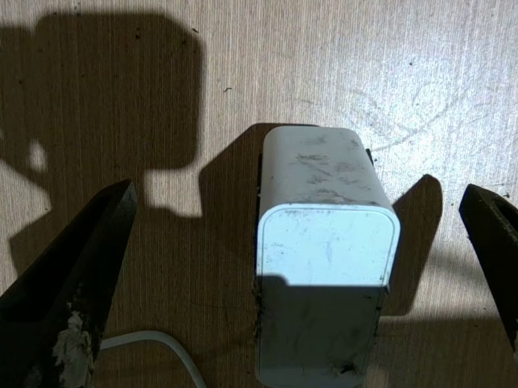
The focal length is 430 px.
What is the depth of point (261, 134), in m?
0.13
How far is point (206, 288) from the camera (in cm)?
14.5
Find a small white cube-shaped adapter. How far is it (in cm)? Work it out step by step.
Pixel: (328, 226)
Endpoints: (257, 255), (392, 261)
Size in pixels = √((392 - 257)² + (261 - 255)²) = 135 px
Actual size ≈ 2.7 cm
Distance = focal length · actual size / size in pixels = 430 · 2.7 / 135 = 8.6 cm
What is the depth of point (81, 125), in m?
0.13
